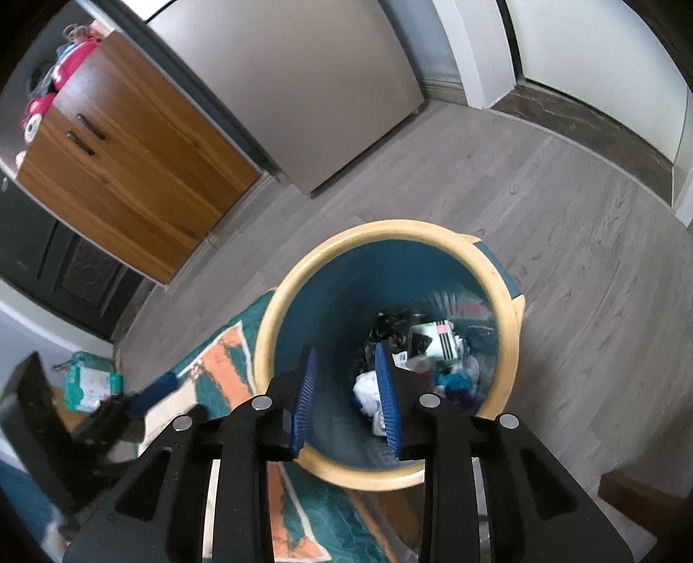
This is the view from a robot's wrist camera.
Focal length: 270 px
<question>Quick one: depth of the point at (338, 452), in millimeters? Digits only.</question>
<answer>221</answer>
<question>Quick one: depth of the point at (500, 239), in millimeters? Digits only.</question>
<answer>477</answer>
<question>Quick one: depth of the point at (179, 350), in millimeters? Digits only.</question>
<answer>830</answer>
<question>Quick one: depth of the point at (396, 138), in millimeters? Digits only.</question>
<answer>766</answer>
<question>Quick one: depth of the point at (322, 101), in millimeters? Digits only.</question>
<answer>602</answer>
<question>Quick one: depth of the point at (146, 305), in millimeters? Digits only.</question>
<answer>1179</answer>
